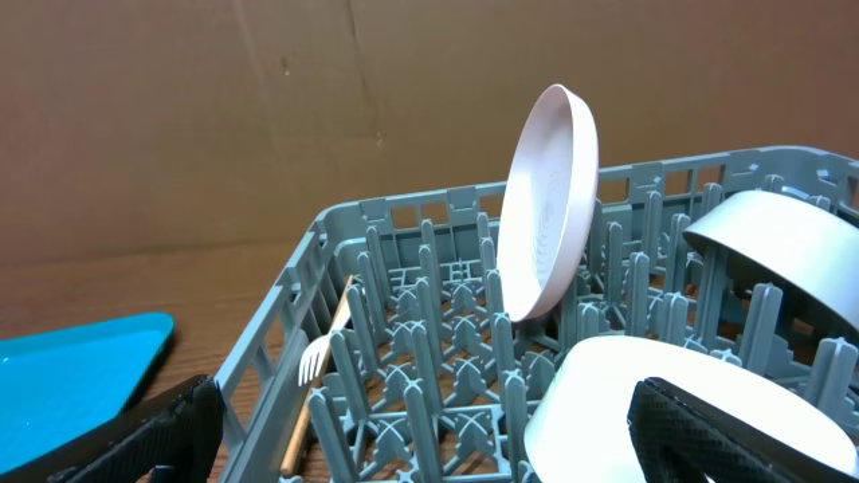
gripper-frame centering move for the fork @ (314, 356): left by 83mm; down by 139mm
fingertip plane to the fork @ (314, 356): 183mm
